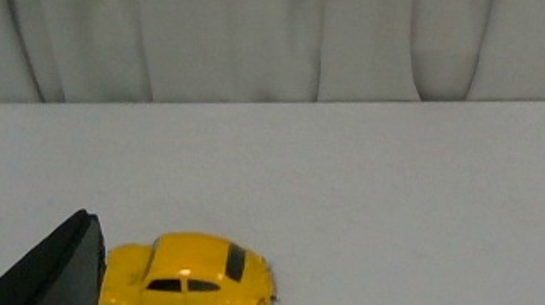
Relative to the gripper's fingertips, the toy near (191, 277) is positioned 6 cm left, 20 cm down and 17 cm forward.
